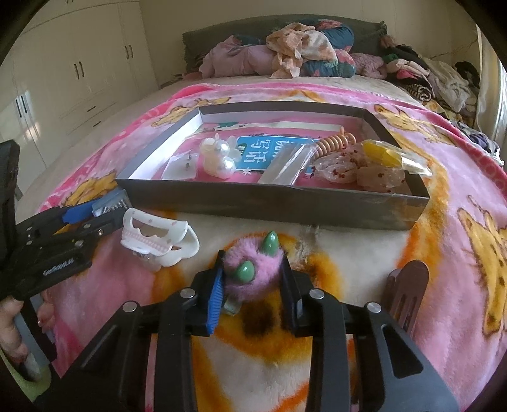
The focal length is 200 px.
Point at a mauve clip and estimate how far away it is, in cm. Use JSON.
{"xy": [405, 286], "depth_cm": 8.3}
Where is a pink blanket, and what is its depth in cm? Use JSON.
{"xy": [243, 371], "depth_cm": 8.4}
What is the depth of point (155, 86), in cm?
219.6
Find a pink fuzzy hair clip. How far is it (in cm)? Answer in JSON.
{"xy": [252, 262], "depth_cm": 9.8}
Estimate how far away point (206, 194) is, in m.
0.151
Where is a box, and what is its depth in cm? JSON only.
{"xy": [324, 206], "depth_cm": 13.3}
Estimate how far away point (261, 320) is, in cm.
10.4
